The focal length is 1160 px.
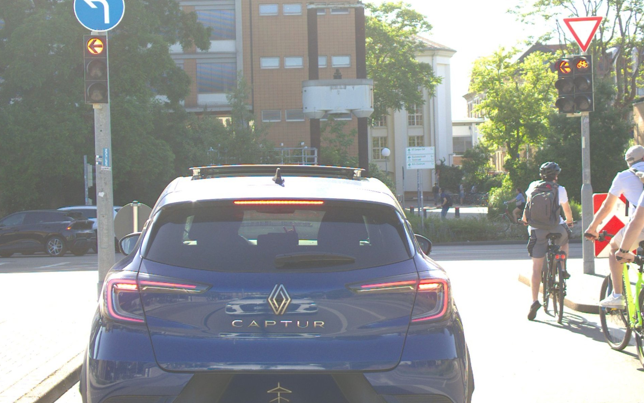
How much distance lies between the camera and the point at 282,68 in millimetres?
79440

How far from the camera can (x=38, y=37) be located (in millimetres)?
49881

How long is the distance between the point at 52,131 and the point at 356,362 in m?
47.6

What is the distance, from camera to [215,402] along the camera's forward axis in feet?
16.1

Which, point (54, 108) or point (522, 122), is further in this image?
point (522, 122)

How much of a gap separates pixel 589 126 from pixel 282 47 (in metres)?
42.4

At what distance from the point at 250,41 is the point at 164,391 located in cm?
7548

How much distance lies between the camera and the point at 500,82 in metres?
78.9

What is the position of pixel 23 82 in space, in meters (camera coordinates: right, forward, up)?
(-13.14, 51.00, 5.20)

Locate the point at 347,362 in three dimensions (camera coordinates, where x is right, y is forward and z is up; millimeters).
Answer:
(107, 4873, -672)

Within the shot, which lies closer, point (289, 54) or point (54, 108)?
point (54, 108)

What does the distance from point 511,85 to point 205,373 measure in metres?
72.5

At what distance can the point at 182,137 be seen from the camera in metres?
62.1

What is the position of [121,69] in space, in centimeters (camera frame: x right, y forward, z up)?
(-938, 5422, 611)

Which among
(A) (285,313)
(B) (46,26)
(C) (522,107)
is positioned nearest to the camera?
(A) (285,313)

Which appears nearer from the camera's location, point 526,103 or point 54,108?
point 54,108

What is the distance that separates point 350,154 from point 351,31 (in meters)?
14.9

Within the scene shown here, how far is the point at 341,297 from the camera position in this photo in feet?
16.1

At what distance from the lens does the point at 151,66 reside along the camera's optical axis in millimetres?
54292

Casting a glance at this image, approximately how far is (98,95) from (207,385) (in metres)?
49.4

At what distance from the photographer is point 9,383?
8248mm

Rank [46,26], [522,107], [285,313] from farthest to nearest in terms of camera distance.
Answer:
1. [522,107]
2. [46,26]
3. [285,313]

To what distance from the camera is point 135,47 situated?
54.6m
